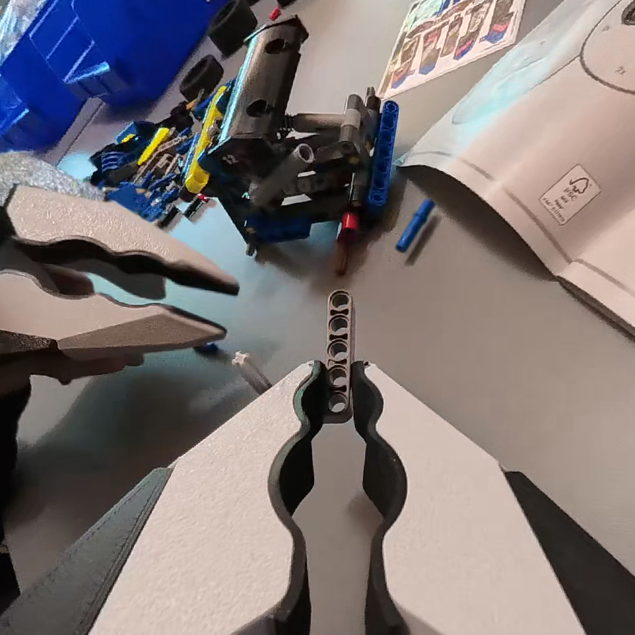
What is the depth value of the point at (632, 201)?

0.166 meters

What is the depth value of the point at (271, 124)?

0.219 meters

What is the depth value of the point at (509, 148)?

0.183 meters

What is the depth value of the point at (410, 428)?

0.102 meters

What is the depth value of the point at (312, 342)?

0.231 meters

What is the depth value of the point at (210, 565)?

0.071 meters

